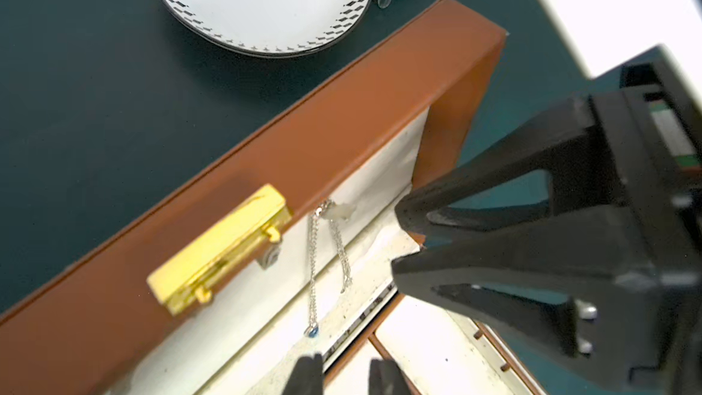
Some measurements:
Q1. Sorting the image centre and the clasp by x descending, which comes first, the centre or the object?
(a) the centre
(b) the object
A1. (a)

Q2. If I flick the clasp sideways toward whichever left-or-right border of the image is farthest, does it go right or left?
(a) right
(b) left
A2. (a)

